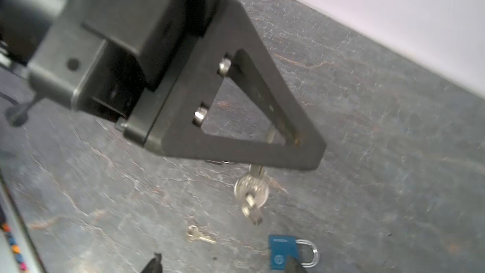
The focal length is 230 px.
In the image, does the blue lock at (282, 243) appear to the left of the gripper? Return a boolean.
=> False
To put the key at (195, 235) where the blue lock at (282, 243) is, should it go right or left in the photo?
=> right
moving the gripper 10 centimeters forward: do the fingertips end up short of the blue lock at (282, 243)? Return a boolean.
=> True
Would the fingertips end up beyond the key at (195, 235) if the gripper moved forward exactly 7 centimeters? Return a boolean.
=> False
